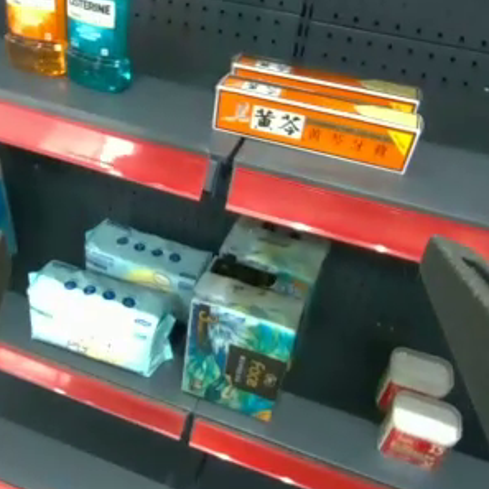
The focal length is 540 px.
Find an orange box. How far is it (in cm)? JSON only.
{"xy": [364, 134], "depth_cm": 48.5}
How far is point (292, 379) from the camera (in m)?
0.80
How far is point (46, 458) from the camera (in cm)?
102.0
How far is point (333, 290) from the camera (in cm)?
85.4
